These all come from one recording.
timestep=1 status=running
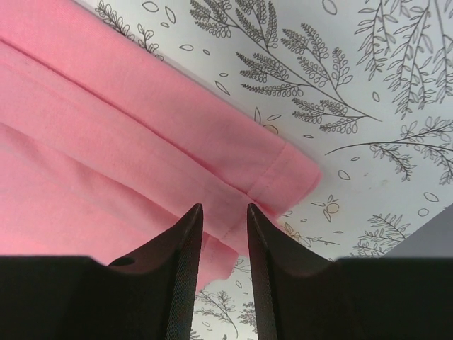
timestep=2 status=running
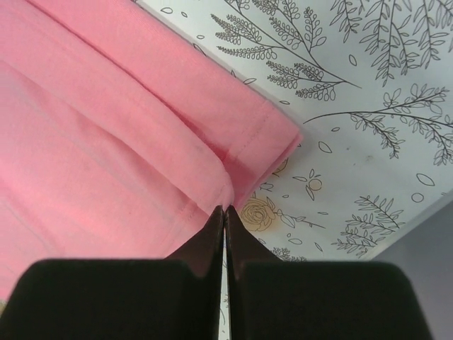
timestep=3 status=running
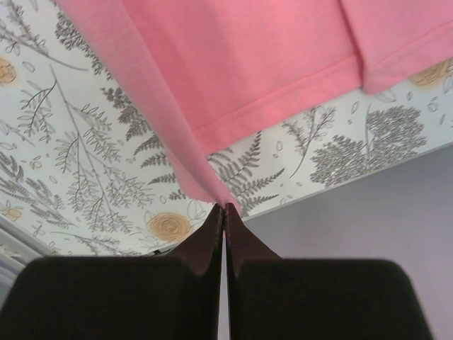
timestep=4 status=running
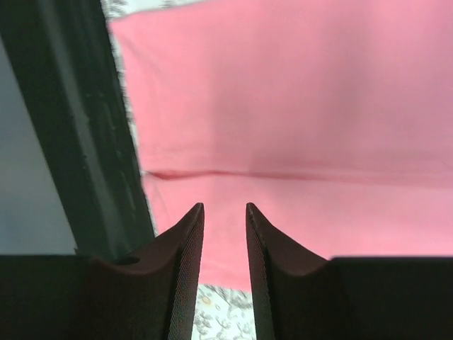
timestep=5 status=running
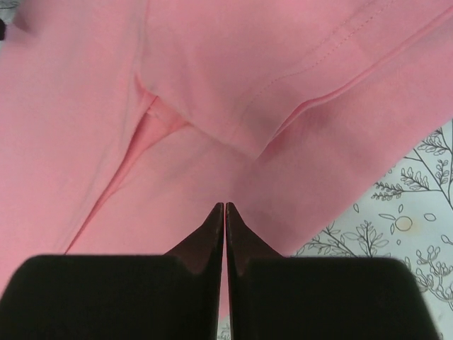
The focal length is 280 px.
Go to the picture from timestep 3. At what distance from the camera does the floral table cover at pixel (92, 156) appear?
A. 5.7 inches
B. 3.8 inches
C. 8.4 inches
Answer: C
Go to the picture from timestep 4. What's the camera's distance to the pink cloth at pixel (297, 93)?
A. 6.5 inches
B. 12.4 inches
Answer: A
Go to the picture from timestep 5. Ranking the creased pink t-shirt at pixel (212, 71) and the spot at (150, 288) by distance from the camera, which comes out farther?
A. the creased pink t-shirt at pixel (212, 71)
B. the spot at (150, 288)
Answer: A
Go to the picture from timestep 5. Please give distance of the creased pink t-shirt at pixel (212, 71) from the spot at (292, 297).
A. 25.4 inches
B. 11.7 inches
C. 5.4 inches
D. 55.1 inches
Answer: C
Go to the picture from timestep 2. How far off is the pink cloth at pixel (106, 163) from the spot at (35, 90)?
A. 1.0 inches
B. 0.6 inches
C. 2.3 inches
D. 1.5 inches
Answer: C
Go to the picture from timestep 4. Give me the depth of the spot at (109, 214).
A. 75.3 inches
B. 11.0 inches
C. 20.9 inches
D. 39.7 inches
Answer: B
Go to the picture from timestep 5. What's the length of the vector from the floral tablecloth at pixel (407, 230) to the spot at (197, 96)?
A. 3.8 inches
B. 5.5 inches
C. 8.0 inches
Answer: B
